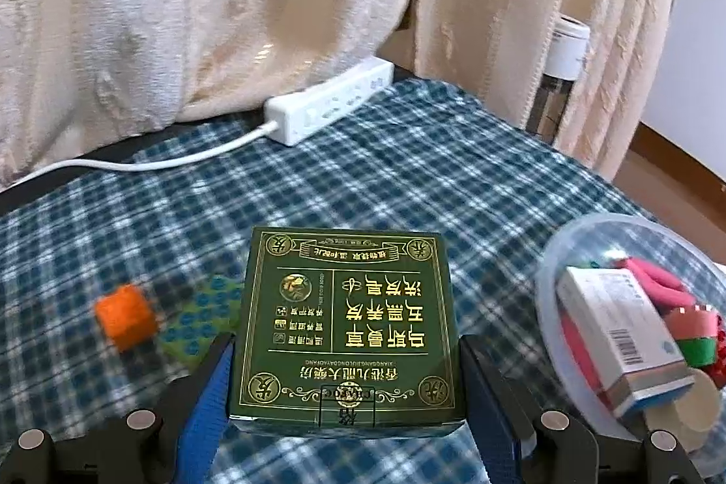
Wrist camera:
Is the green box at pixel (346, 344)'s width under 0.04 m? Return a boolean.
False
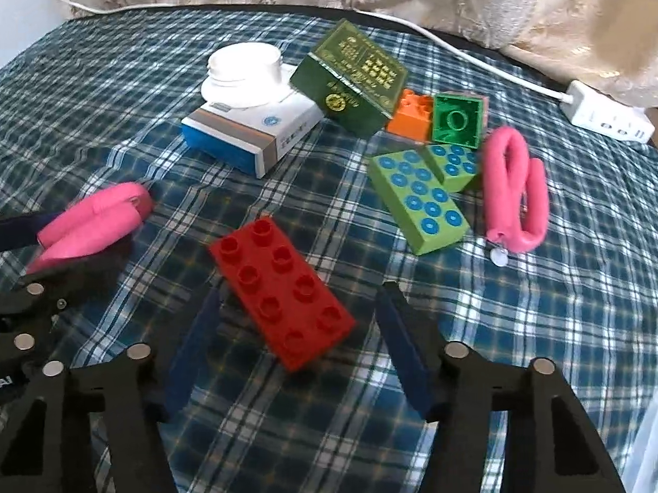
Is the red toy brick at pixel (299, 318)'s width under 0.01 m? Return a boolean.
False
